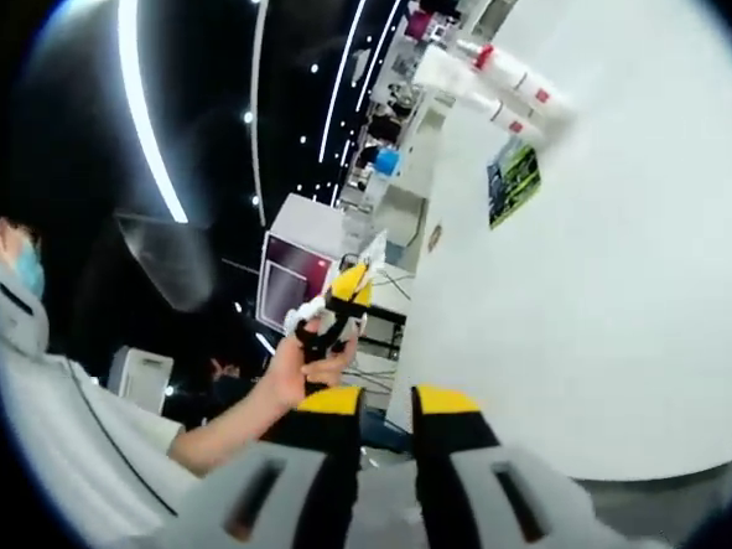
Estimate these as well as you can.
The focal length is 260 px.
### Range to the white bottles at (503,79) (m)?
0.192 m

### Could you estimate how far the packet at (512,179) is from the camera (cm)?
30.5 cm

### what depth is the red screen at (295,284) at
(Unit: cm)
78.7 cm

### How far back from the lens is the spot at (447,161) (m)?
0.707 m

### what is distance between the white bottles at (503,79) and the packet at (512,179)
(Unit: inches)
5.9 in

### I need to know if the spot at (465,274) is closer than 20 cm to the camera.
No

